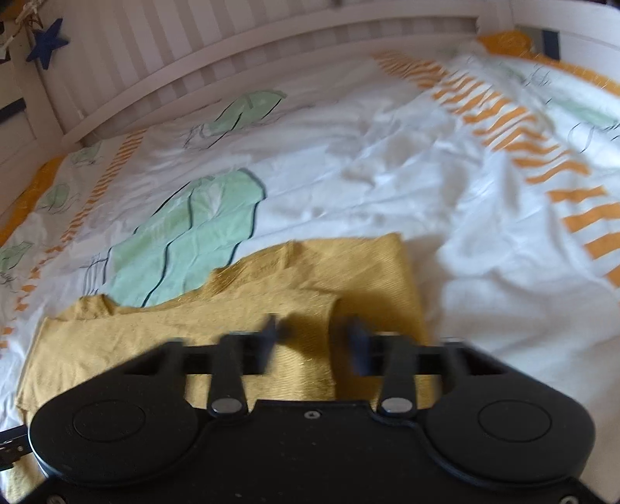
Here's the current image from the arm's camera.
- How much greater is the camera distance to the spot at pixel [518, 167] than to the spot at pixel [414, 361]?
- approximately 14.0 cm
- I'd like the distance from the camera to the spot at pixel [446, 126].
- approximately 32.8 cm
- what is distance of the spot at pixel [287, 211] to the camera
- approximately 26.6 cm
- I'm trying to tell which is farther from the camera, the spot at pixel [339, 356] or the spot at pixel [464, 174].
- the spot at pixel [464, 174]
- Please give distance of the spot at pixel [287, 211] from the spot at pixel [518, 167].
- approximately 22.9 cm
